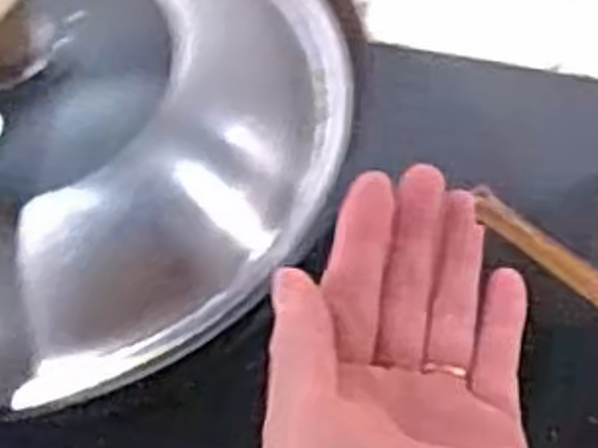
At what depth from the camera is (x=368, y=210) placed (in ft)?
1.31

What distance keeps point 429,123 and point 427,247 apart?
40.1cm

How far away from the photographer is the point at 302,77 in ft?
2.05

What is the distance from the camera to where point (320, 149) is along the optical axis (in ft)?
1.95

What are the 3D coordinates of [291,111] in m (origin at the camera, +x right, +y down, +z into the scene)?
(-0.004, -0.060, 0.624)

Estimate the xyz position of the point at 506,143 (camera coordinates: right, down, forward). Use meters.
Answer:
(0.142, -0.055, 0.789)

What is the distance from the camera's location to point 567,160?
30.79 inches

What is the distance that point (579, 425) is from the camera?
616 millimetres

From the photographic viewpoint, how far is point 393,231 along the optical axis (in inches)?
15.78

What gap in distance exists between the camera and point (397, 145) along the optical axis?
31.38 inches

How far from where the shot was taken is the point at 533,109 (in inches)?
30.72

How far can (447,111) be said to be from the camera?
790mm

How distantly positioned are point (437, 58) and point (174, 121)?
242 mm

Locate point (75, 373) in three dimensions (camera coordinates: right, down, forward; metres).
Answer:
(-0.102, 0.069, 0.566)

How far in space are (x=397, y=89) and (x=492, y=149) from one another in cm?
7.7
